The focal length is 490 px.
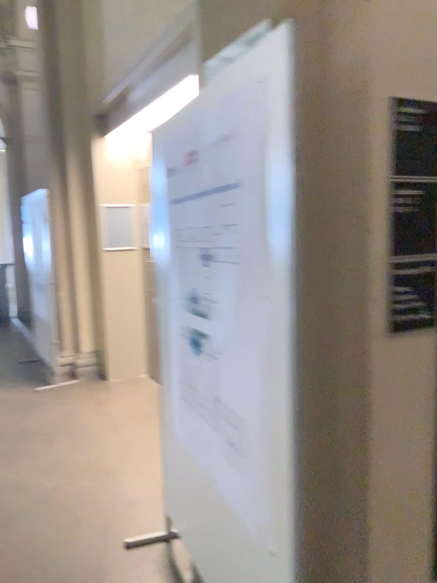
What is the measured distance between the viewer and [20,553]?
7.51 feet

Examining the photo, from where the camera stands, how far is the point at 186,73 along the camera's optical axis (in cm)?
297

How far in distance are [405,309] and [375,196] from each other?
0.34 meters

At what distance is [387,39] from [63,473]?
2.90 metres

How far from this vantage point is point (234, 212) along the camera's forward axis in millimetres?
1383

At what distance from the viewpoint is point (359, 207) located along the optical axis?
1.35 meters

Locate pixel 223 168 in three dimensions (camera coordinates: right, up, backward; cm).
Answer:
(1, 36, -143)

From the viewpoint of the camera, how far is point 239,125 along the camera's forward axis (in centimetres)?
131

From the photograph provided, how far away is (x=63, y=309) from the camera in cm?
495

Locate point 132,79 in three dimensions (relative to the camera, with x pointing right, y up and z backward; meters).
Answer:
(-0.65, 1.56, -3.62)

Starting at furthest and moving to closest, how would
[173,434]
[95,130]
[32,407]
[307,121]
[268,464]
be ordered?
1. [95,130]
2. [32,407]
3. [173,434]
4. [307,121]
5. [268,464]

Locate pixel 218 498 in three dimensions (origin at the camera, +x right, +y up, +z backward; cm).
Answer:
(0, -72, -166)

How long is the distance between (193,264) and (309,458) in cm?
76

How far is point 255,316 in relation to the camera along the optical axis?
1.31 m

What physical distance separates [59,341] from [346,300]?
4.06m

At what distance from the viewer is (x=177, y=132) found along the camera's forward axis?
5.92ft

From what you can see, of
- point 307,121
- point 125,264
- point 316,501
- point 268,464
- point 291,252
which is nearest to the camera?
point 291,252

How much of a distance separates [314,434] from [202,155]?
97 cm

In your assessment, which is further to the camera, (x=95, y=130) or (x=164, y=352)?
(x=95, y=130)

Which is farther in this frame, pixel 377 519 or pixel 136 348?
pixel 136 348

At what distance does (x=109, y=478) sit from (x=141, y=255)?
2489 mm

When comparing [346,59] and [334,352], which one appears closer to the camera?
[346,59]

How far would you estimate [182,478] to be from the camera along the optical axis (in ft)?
6.82
